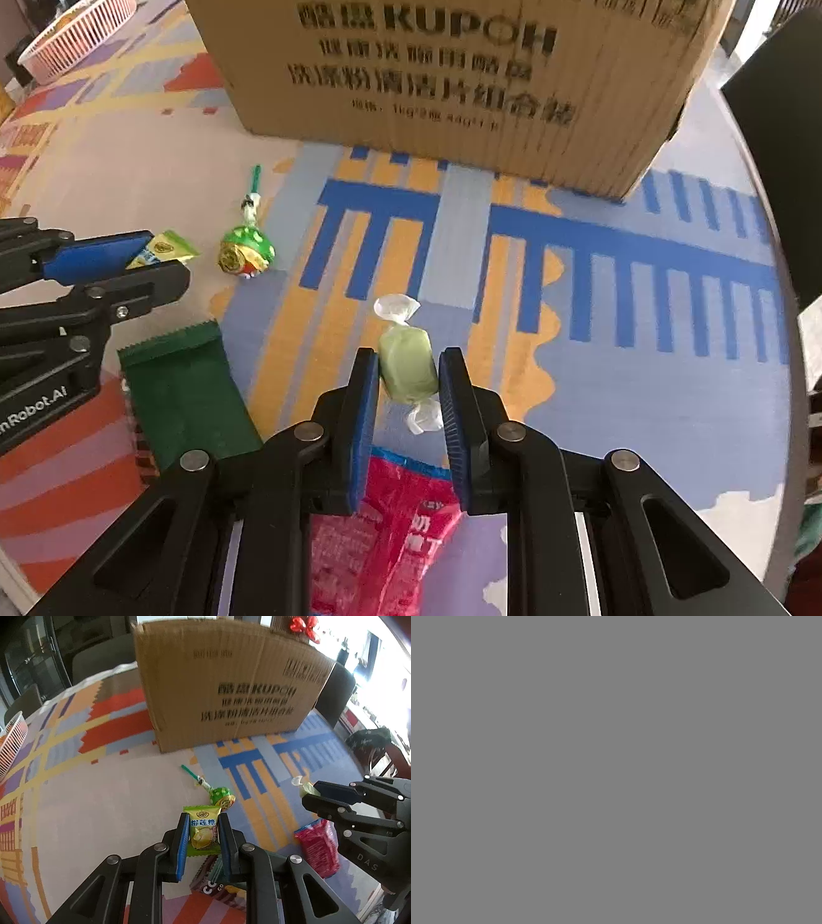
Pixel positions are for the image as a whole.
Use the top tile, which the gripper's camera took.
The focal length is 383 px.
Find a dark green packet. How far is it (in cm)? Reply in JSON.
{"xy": [186, 400], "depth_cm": 13.1}
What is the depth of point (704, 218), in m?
0.18
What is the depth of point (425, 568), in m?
0.10
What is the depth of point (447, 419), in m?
0.10
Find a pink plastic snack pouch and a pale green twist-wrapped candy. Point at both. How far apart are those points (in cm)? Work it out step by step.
Pink plastic snack pouch: pixel (391, 530), depth ≈ 10.6 cm
Pale green twist-wrapped candy: pixel (407, 366), depth ≈ 11.9 cm
Offset in the image plane ≈ 5.9 cm
Depth offset = 11.9 - 10.6 = 1.3 cm
Straight-line distance = √(offset in the image plane² + depth offset²) = √(5.9² + 1.3²) = 6.0 cm
